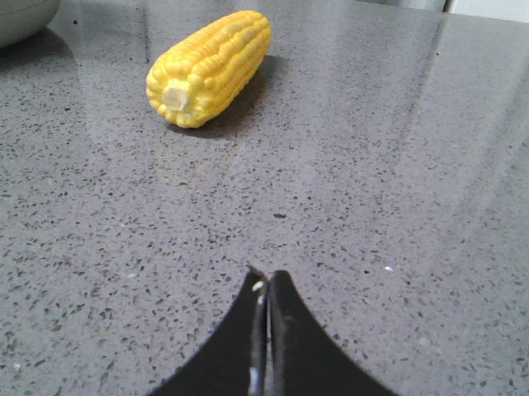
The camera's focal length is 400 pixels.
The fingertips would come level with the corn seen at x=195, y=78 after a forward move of 13.9 centimeters.
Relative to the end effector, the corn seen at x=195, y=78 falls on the left.
